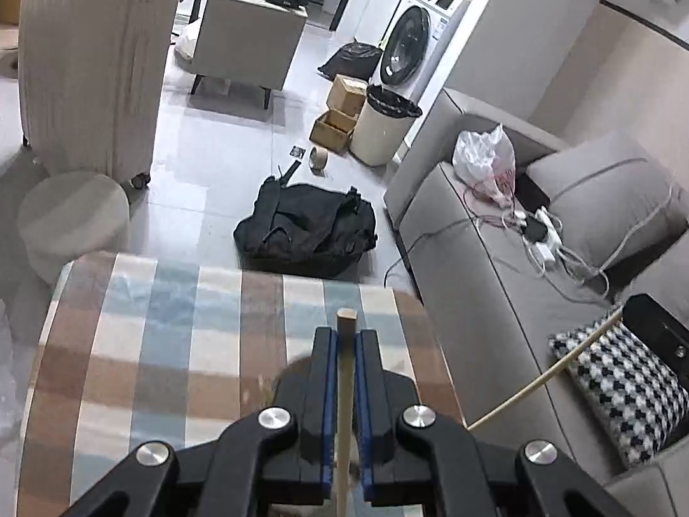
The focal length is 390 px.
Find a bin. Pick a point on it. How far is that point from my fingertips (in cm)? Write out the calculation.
Where the fingertips would meet: pixel (342, 348), depth ≈ 13.1 cm
Bin: pixel (387, 117), depth ≈ 148.9 cm
Ahead = object depth − fingertip depth = 148.9 − 13.1 = 135.8 cm
Right of the fingertips ≈ 17.7 cm
Down from the fingertips ≈ -54.2 cm
Straight-line distance = √(ahead² + right² + down²) = √(135.8² + 17.7² + (-54.2)²) = 147.3 cm
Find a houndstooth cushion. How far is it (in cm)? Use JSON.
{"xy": [634, 393], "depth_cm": 53.3}
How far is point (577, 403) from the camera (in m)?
0.622
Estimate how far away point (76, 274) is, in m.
0.450
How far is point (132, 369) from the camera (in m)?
0.403
